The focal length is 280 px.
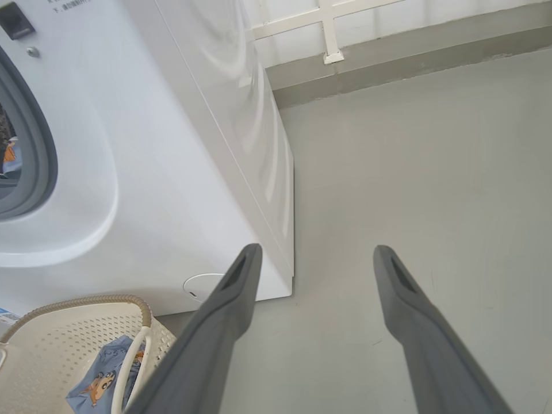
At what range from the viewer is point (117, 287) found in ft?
1.517

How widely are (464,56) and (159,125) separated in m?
0.931

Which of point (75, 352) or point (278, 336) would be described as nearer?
point (278, 336)

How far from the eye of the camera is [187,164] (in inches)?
11.05

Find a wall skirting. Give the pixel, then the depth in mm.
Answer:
[430,64], 797 mm

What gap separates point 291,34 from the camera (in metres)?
0.933

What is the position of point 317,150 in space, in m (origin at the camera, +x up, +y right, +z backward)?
(0.153, 0.113, -0.744)

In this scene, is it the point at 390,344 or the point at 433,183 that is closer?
the point at 390,344

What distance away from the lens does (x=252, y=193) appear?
371 millimetres

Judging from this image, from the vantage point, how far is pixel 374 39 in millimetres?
942

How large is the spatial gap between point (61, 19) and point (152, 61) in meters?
0.061

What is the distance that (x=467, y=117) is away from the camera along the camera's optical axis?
0.632 meters

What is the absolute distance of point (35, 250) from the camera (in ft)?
1.406

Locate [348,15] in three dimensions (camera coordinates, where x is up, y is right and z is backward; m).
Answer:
(0.633, 0.238, -0.883)

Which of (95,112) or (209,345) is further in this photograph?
(95,112)

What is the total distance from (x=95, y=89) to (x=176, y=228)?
0.169 m

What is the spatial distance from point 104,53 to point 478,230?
0.544 meters

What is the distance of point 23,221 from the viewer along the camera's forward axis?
386 mm
